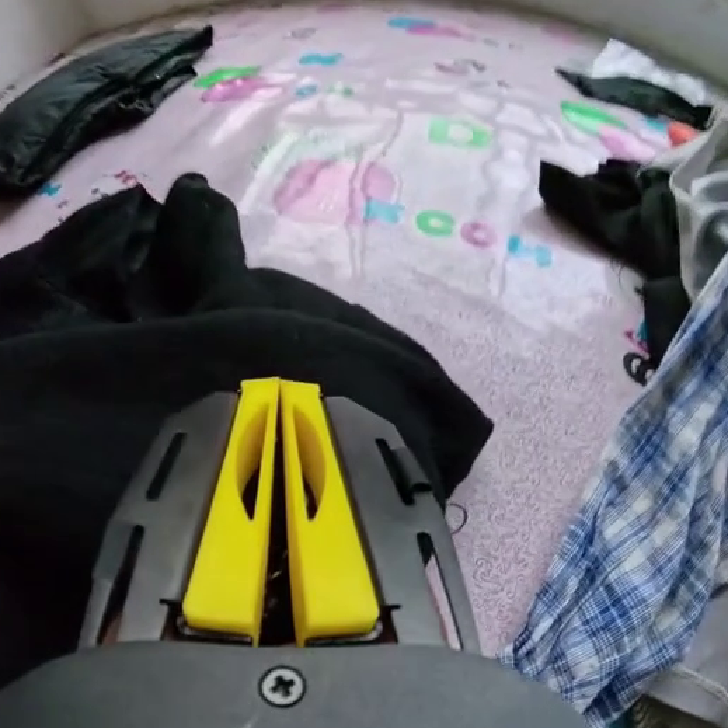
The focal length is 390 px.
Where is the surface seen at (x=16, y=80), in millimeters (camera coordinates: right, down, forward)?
(-1494, -1369, 1036)

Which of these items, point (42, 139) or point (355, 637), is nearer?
point (355, 637)

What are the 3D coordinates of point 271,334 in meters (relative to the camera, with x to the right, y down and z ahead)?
(-0.051, -0.017, 0.214)

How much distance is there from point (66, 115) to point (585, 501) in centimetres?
86.7

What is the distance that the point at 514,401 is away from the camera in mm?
301

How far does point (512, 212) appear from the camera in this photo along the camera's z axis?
1.372ft

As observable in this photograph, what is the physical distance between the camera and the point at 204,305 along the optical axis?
0.846 ft

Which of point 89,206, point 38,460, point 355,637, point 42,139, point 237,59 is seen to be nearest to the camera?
point 355,637

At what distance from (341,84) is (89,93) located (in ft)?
1.535

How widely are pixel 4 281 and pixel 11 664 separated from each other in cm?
35.6

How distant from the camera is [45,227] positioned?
0.423 m

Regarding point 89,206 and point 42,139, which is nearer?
point 89,206

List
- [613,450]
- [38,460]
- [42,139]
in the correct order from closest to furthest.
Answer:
[38,460], [613,450], [42,139]

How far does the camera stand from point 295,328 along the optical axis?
0.218 m

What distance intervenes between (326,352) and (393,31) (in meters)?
1.013

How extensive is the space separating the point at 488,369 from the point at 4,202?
0.812 metres

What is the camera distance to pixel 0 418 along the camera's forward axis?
18.0 centimetres

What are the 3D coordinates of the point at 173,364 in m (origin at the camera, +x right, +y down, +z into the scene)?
(-0.109, -0.001, 0.207)

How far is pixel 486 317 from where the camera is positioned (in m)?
0.342

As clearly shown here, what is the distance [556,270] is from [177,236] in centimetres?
36.1

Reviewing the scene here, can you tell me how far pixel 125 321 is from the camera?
0.975ft

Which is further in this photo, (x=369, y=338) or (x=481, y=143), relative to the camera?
(x=481, y=143)

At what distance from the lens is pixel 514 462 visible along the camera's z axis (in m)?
0.277
